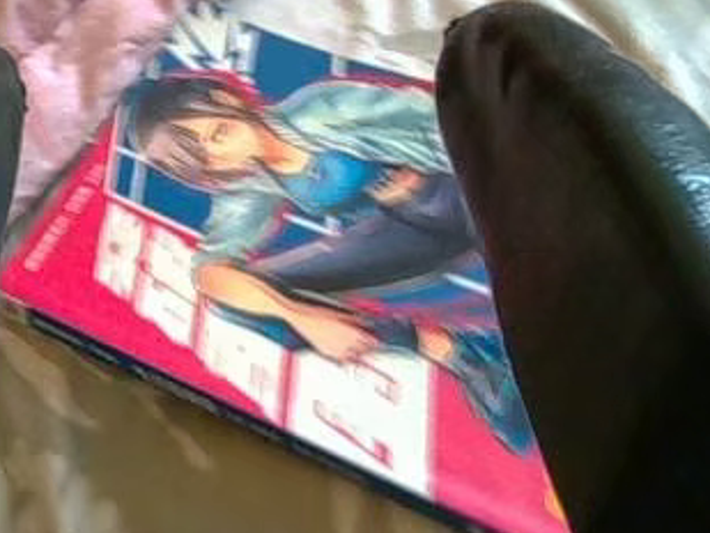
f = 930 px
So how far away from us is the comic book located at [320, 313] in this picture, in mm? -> Approximately 305 mm.
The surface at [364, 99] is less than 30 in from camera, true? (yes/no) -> yes
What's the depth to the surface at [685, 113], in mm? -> That's 74 mm.
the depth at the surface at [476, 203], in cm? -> The camera is 9.6 cm from the surface at [476, 203].
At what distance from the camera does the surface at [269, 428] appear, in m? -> Roughly 0.287 m.
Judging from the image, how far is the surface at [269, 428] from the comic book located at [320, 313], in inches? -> Straight line: 1.6 in.
